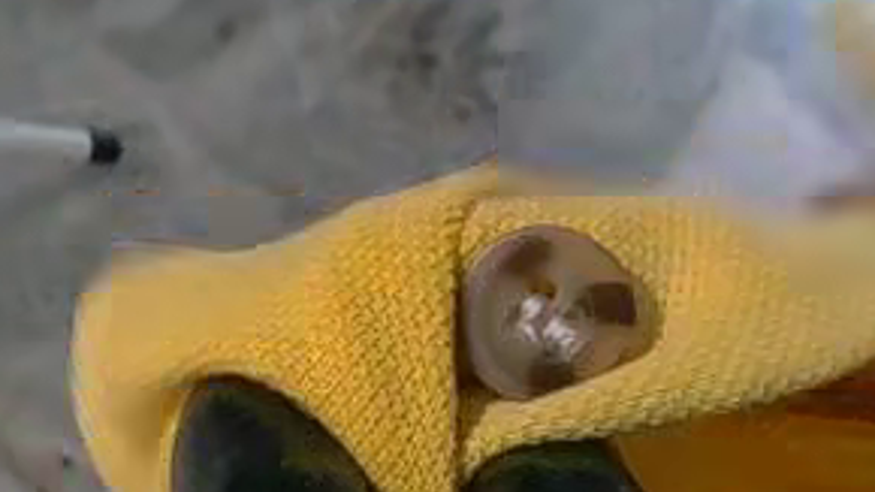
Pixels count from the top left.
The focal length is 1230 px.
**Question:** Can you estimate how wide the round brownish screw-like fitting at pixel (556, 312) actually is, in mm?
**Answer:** 12 mm, roughly.

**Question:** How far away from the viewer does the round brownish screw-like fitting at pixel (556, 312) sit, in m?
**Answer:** Depth: 0.082 m.

